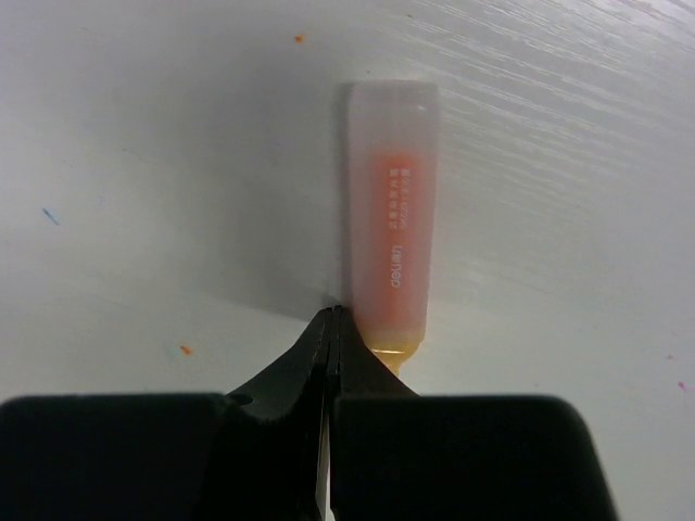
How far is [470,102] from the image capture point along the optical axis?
11.6 cm

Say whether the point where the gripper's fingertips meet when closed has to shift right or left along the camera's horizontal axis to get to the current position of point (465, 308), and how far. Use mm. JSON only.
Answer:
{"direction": "right", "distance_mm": 45}

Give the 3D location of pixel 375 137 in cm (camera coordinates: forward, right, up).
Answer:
(11.9, 0.7, 3.5)

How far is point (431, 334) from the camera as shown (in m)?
0.155

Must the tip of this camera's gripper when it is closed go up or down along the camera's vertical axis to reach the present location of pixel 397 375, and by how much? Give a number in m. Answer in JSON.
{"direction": "down", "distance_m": 0.023}

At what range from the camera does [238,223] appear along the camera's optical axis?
0.138m

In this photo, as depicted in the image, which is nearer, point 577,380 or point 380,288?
point 380,288

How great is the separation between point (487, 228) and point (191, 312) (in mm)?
107

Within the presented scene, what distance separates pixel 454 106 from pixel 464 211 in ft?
0.102

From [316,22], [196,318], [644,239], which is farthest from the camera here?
[196,318]

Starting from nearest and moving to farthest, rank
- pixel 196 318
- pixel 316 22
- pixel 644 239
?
1. pixel 316 22
2. pixel 644 239
3. pixel 196 318

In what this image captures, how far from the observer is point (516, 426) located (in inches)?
1.29

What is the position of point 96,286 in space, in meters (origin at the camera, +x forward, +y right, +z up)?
(0.153, -0.091, -0.008)

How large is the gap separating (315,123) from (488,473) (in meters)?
0.108

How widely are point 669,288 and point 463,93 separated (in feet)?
0.313

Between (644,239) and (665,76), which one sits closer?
(665,76)

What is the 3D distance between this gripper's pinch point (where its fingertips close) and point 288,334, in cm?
2.1

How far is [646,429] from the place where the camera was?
0.171 meters

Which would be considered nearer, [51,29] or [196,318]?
[51,29]

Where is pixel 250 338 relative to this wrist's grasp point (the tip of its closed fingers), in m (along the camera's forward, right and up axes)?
(0.011, -0.032, -0.009)

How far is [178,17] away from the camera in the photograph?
4.33 inches

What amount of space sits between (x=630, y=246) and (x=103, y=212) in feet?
0.554

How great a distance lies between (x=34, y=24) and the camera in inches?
4.44

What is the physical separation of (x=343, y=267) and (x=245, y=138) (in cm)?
5.1

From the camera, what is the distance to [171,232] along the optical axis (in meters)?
0.141

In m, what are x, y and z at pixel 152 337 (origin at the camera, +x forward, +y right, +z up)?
(0.163, -0.075, -0.028)

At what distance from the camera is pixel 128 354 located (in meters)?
0.168
